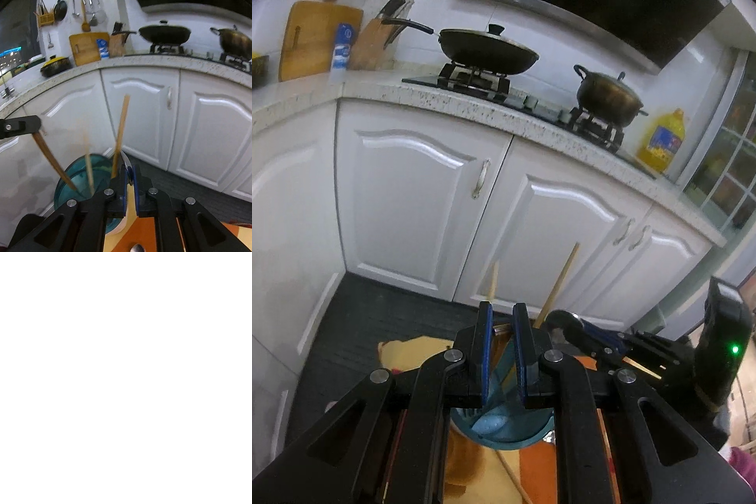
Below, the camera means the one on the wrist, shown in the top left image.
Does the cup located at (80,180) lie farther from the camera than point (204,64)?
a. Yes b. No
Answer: b
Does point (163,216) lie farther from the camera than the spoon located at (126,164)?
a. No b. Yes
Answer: a
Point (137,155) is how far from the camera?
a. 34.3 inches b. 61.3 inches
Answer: a
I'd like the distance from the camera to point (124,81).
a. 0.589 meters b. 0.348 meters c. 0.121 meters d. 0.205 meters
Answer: a
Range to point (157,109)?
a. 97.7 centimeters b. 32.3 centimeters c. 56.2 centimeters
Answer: c
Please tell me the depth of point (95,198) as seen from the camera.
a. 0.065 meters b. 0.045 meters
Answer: a
